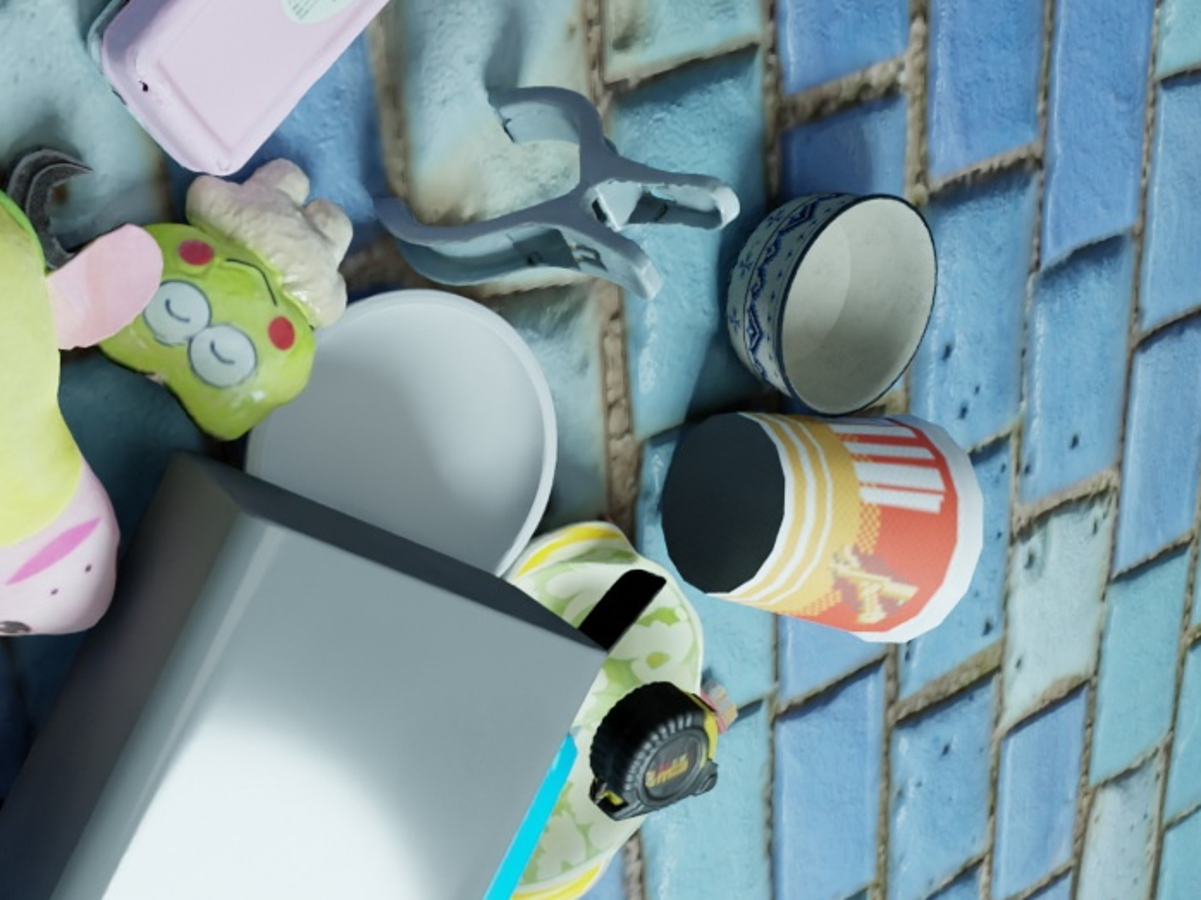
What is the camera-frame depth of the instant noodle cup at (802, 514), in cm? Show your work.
Opposite edges: (662, 528), (982, 528)
Actual size across the view ≈ 16.8 cm
Size in the image = 982 − 662 = 320 px
Focal length ≈ 1580 px
Depth = focal length × actual size ÷ size in the image = 1580 × 16.8 ÷ 320 = 83.0 cm
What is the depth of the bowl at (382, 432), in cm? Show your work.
Opposite edges: (257, 424), (531, 536)
Actual size across the view ≈ 13.1 cm
Size in the image = √((531 − 257)² + (536 − 424)²) = 296 px
Depth = focal length × actual size ÷ size in the image = 1580 × 13.1 ÷ 296 = 69.9 cm
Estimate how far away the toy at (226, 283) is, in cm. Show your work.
Opposite edges: (299, 167), (137, 372)
Actual size across the view ≈ 10.4 cm
Size in the image = √((299 − 137)² + (372 − 167)²) = 261 px
Depth = focal length × actual size ÷ size in the image = 1580 × 10.4 ÷ 261 = 63.0 cm
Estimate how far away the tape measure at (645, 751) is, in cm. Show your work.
Opposite edges: (651, 683), (651, 813)
Actual size across the view ≈ 6.5 cm
Size in the image = 813 − 683 = 130 px
Depth = focal length × actual size ÷ size in the image = 1580 × 6.5 ÷ 130 = 79.0 cm
